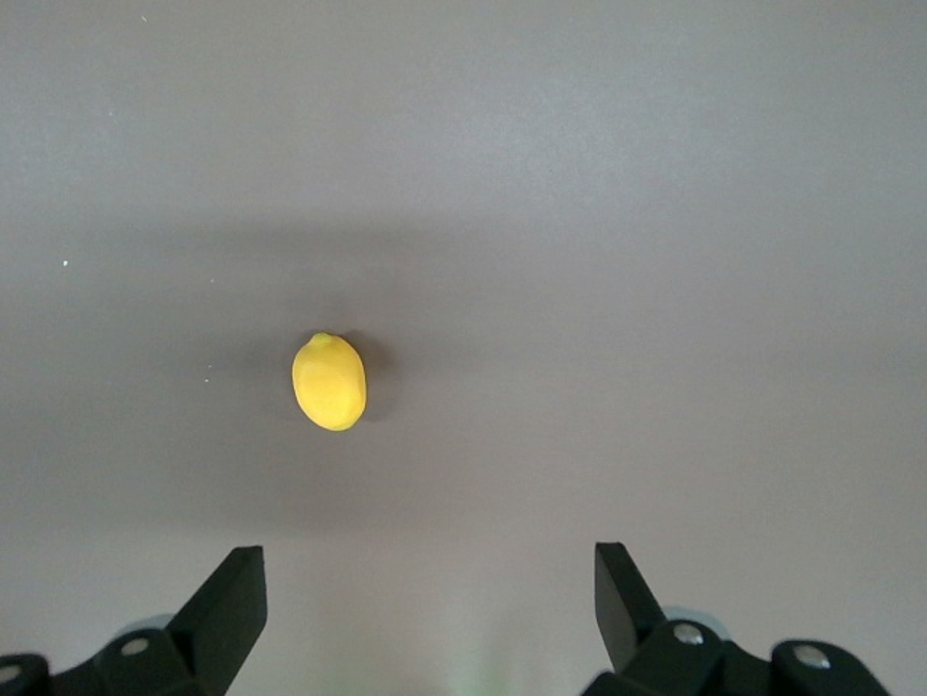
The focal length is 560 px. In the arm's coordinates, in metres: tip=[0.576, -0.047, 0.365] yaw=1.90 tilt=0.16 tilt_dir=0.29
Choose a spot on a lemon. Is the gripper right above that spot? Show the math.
Lemon: pixel (329, 384)
Where the gripper would land: (453, 307)
Gap right in the picture ≈ -0.107 m
Gap up in the picture ≈ -0.055 m
Picture right, in the arm's axes = (cos(yaw), sin(yaw)) = (cos(1.90), sin(1.90)) = (-0.323, 0.946)
Picture up, in the arm's axes = (-sin(yaw), cos(yaw)) = (-0.946, -0.323)
Move = gap right × picture right + gap up × picture up = -0.107 × (-0.323, 0.946) + (-0.055) × (-0.946, -0.323) = (0.087, -0.083) m
Goal = tip + move = (0.576, -0.047) + (0.087, -0.083) = (0.663, -0.130) m
Distance to move = √(0.087² + (-0.083)²) = 0.120 m
Lined up (within 0.02 m)? 0.120 ≥ 0.02, so no
